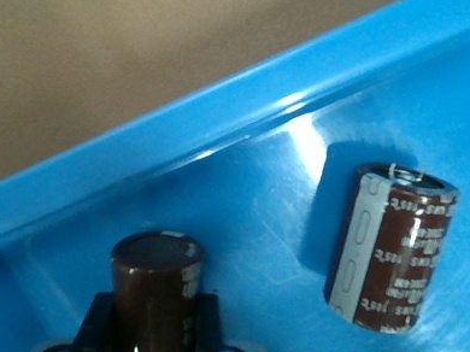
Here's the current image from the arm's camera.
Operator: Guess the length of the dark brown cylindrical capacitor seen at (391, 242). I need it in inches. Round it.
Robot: End to end, the dark brown cylindrical capacitor seen at (391, 242) spans about 2 inches.
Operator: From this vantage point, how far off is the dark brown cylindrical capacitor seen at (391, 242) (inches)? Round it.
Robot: Looking through the camera, the dark brown cylindrical capacitor seen at (391, 242) is about 5 inches away.
